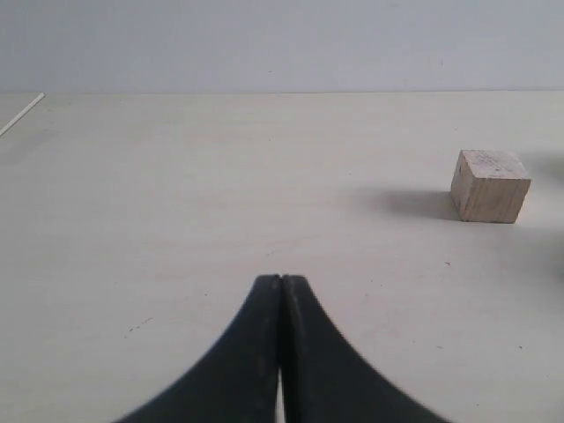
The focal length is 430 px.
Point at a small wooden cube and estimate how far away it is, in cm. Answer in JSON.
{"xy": [490, 185], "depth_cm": 38.6}
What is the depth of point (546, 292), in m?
0.34
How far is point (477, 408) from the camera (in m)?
0.27
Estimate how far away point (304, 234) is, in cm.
40.1
